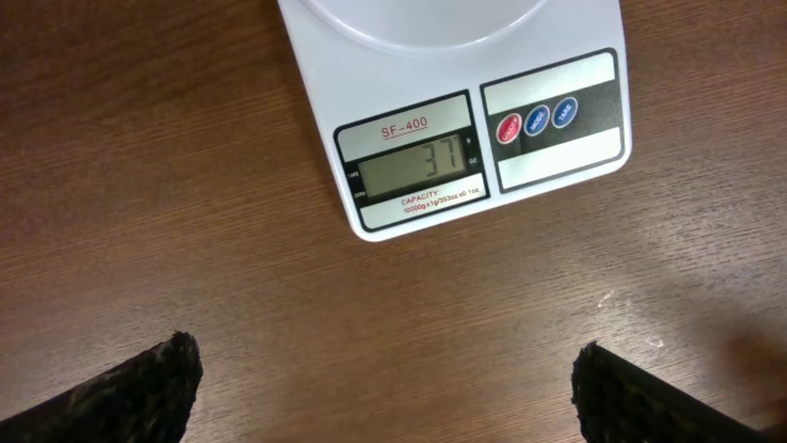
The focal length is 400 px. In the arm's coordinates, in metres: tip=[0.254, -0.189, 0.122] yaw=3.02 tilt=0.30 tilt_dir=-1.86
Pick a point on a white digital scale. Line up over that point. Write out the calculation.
White digital scale: pixel (469, 90)
Spot straight below the gripper: (380, 245)
Offset right in the image ≈ 0.042 m
Offset up in the image ≈ 0.081 m
Image right, in the arm's axes = (cos(yaw), sin(yaw)) = (cos(3.02), sin(3.02)) = (-0.993, 0.121)
Image up, in the arm's axes = (-sin(yaw), cos(yaw)) = (-0.121, -0.993)
Move = offset right × image right + offset up × image up = 0.042 × (-0.993, 0.121) + 0.081 × (-0.121, -0.993) = (-0.052, -0.075) m
Target = tip + move = (0.254, -0.189) + (-0.052, -0.075) = (0.202, -0.264) m
Length of the move = √((-0.052)² + (-0.075)²) = 0.091 m
Lined up before moving (within 0.02 m)? 0.091 ≥ 0.02, so no
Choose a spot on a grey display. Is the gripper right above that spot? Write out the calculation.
Grey display: pixel (431, 160)
Spot straight below the gripper: (380, 245)
Offset right in the image ≈ 0.024 m
Offset up in the image ≈ 0.047 m
Image right, in the arm's axes = (cos(yaw), sin(yaw)) = (cos(3.02), sin(3.02)) = (-0.993, 0.121)
Image up, in the arm's axes = (-sin(yaw), cos(yaw)) = (-0.121, -0.993)
Move = offset right × image right + offset up × image up = 0.024 × (-0.993, 0.121) + 0.047 × (-0.121, -0.993) = (-0.030, -0.044) m
Target = tip + move = (0.254, -0.189) + (-0.030, -0.044) = (0.224, -0.233) m
Length of the move = √((-0.030)² + (-0.044)²) = 0.053 m
Lined up (within 0.02 m)? 0.053 ≥ 0.02, so no
